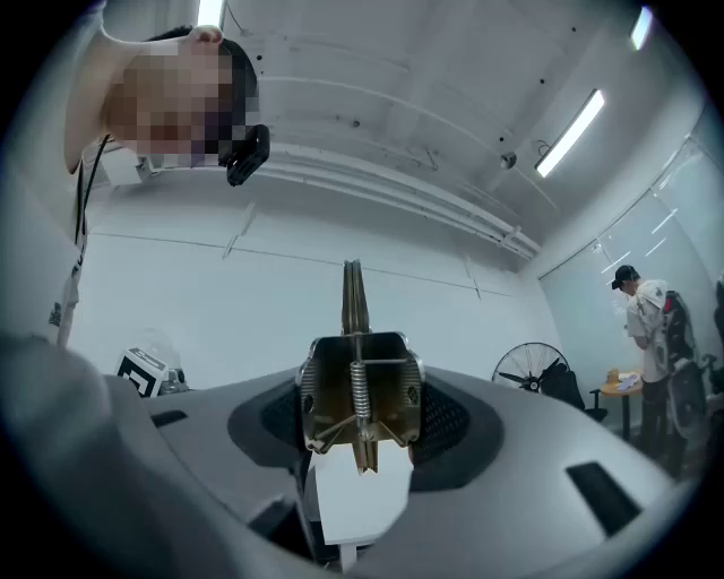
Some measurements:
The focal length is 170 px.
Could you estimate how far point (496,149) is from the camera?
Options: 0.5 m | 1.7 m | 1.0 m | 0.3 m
1.7 m

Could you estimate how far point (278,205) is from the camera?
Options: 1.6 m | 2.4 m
1.6 m

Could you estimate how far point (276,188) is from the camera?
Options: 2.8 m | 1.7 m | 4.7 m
1.7 m

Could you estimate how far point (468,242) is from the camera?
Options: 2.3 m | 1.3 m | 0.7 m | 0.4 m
2.3 m

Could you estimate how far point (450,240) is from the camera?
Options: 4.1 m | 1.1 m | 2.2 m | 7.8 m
2.2 m

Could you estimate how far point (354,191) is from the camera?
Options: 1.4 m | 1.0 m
1.4 m

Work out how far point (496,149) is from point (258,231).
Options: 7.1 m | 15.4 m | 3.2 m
3.2 m

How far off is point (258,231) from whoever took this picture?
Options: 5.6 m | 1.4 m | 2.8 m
1.4 m

